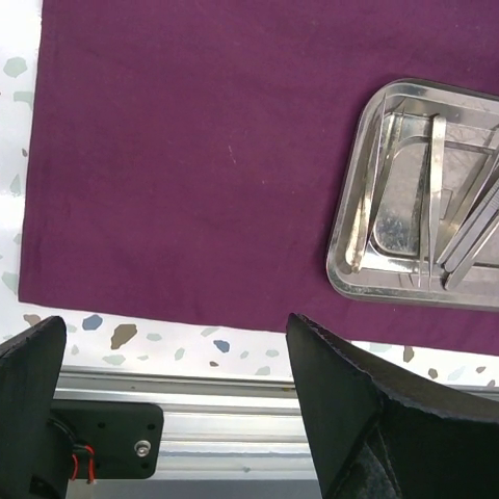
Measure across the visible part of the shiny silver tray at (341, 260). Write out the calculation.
Real size: about 16.8 cm
Edge pixels: (423, 303), (443, 86)
Size in the image = sqrt((443 - 423)^2 + (303 - 86)^2) = 218 px
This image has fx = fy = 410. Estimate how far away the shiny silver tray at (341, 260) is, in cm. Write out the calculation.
Depth = focal length * real size / size in the image = 410 * 16.8 / 218 = 31.6 cm
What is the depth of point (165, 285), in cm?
30.2
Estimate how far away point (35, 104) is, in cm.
25.2
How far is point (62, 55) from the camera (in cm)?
24.6
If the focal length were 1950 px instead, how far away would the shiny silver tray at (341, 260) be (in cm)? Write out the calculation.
Depth = focal length * real size / size in the image = 1950 * 16.8 / 218 = 150.3 cm
